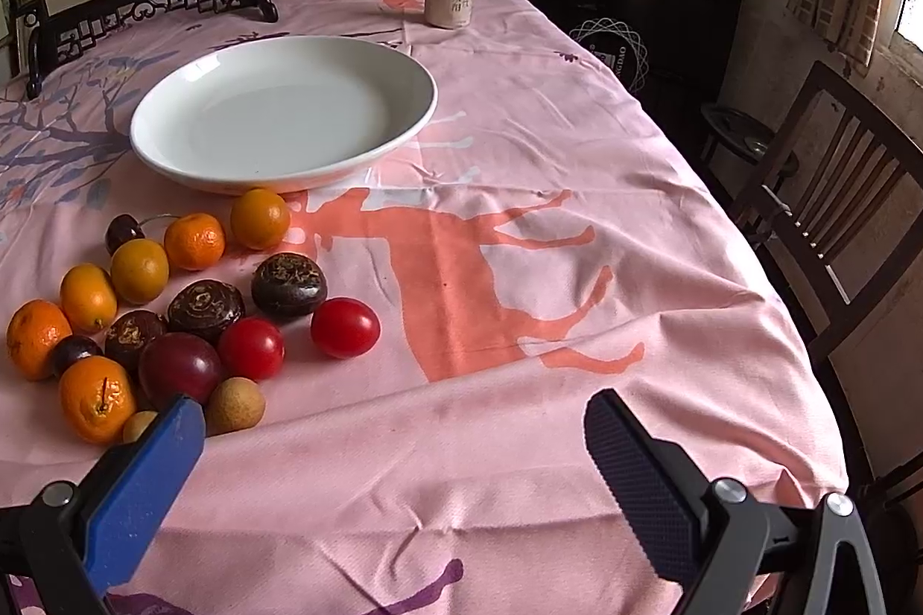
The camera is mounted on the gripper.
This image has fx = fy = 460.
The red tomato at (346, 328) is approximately 0.033 meters in width.
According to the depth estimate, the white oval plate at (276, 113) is 0.377 meters from the camera.
